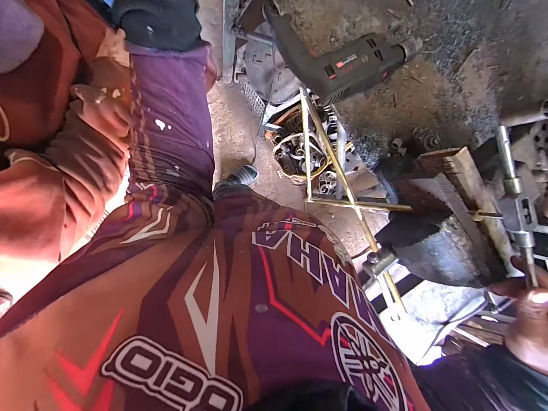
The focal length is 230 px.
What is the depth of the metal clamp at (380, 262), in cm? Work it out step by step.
Edges: (363, 270), (392, 251)
Actual span ≈ 6.2 cm
Apparent span = √((392 − 363)² + (270 − 251)²) = 35 px
Depth = focal length × actual span / apparent span = 230 × 6.2 / 35 = 40.7 cm
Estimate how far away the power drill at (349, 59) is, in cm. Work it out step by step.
Edges: (262, 11), (417, 52)
Actual span ≈ 30.5 cm
Apparent span = √((417 − 262)² + (52 − 11)²) = 160 px
Depth = focal length × actual span / apparent span = 230 × 30.5 / 160 = 43.8 cm
